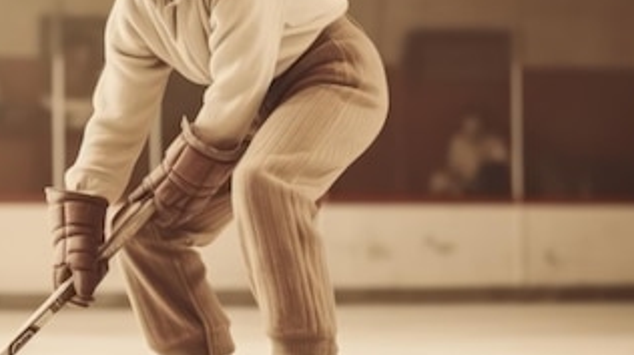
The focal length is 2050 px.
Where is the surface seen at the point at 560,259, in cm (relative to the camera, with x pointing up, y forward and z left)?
(-57, 1441, -170)

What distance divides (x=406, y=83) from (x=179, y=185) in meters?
13.6

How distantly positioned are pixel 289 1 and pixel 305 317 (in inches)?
28.8

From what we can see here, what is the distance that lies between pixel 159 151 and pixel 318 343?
10.2 m

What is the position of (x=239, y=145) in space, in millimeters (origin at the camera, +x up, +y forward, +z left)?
(71, 4555, 171)

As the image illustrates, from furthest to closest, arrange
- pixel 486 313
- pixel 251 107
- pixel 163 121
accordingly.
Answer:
1. pixel 163 121
2. pixel 486 313
3. pixel 251 107

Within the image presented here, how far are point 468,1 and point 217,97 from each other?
14.0 meters

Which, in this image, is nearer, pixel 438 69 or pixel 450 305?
pixel 450 305

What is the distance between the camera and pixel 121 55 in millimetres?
4772

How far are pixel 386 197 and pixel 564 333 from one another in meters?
3.47

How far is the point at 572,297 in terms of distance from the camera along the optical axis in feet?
47.4

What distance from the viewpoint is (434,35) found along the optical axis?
18159 millimetres

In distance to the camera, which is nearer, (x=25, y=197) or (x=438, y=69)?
(x=25, y=197)

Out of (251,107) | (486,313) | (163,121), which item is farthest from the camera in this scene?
(163,121)

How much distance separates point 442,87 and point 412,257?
171 inches

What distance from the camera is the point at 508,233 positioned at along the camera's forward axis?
14271 millimetres

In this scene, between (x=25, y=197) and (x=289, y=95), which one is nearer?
(x=289, y=95)

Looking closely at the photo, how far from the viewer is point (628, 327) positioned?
11274 millimetres

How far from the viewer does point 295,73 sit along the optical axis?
15.5 feet

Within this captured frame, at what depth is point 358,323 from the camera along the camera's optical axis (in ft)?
38.5

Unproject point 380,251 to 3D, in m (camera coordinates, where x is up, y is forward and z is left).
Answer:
(-0.50, 13.99, -0.43)

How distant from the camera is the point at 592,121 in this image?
61.8ft

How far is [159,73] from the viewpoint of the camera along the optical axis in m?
4.80
